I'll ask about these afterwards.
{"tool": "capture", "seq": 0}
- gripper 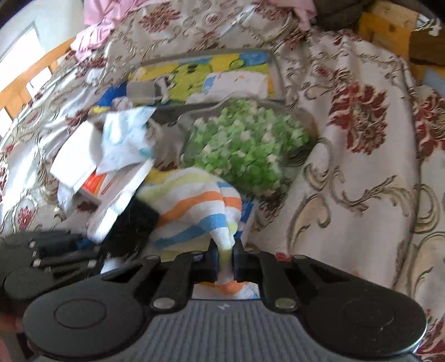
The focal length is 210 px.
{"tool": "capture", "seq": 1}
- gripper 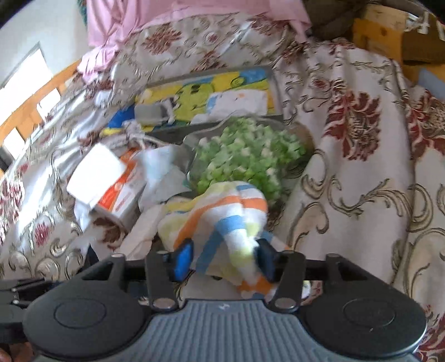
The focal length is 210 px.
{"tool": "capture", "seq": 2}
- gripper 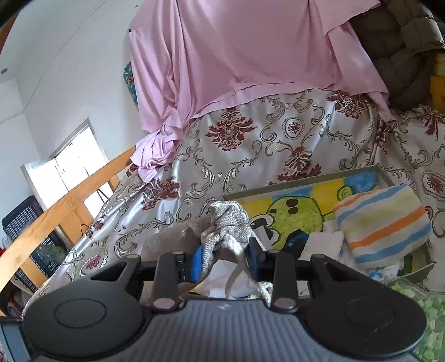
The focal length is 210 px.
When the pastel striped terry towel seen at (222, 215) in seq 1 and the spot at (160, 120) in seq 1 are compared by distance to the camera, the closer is the pastel striped terry towel seen at (222, 215) in seq 1.
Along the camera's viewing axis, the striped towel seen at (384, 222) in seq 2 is 18.5 centimeters out.
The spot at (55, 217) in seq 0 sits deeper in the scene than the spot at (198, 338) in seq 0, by 18.1 centimeters.
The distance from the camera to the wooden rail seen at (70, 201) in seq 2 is 49.0 centimeters.
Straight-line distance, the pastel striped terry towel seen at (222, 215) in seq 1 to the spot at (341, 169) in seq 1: 19.2 centimeters.
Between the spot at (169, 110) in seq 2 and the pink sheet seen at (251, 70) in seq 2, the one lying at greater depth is the spot at (169, 110) in seq 2.
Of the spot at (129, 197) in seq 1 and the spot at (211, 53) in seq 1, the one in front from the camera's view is the spot at (129, 197) in seq 1.
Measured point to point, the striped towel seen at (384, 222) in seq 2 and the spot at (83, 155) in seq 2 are 189.4 centimeters apart.
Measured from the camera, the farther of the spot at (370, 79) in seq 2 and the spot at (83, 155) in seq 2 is the spot at (83, 155) in seq 2.
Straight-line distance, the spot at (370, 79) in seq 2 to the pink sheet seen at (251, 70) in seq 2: 50.2 centimeters.
